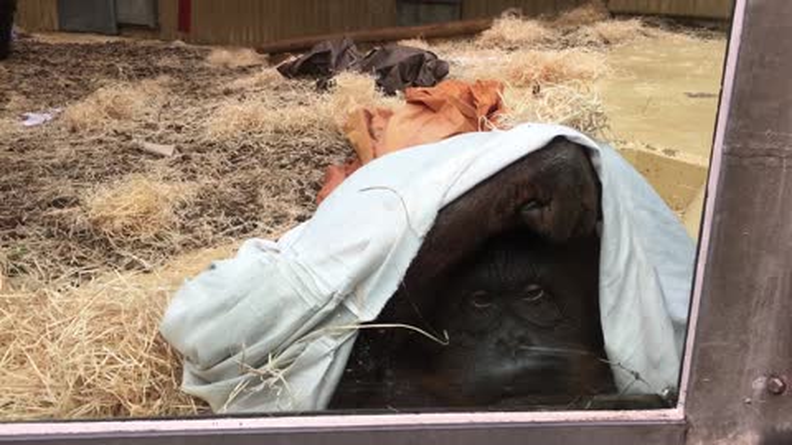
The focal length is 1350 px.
The distance from the camera to the orange cloth at (418, 122) comes out to 457 centimetres.
